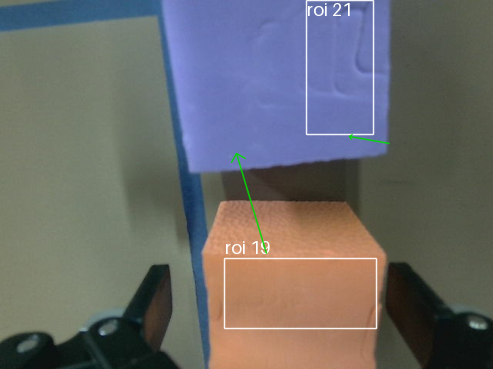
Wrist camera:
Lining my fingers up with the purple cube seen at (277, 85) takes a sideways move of 0.4 centimeters to the left.
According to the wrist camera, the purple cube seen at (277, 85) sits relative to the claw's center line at 7.6 centimeters up.
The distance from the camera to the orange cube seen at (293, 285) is 11.9 centimeters.
